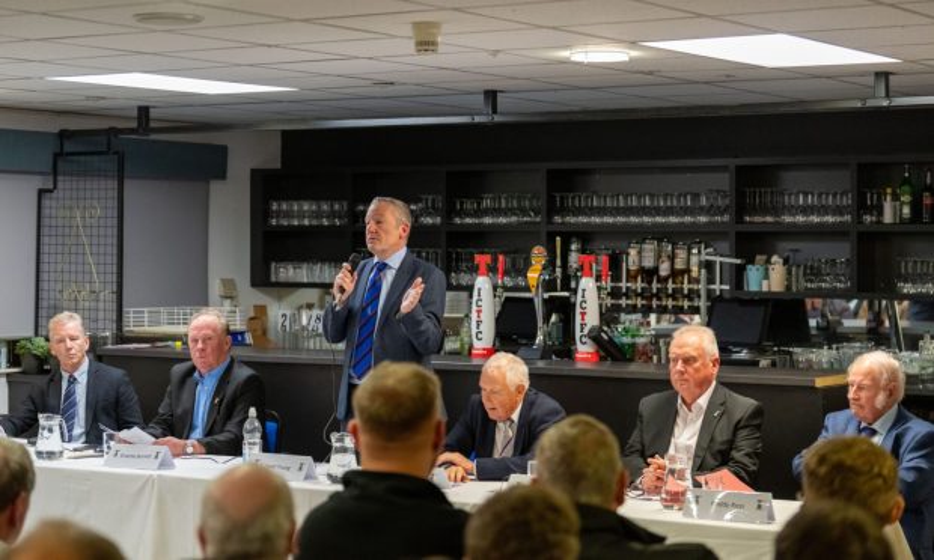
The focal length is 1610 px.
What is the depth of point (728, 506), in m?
4.902
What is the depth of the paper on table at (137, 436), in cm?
618.4
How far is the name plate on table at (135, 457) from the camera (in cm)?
599.2
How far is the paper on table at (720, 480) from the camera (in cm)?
573.0
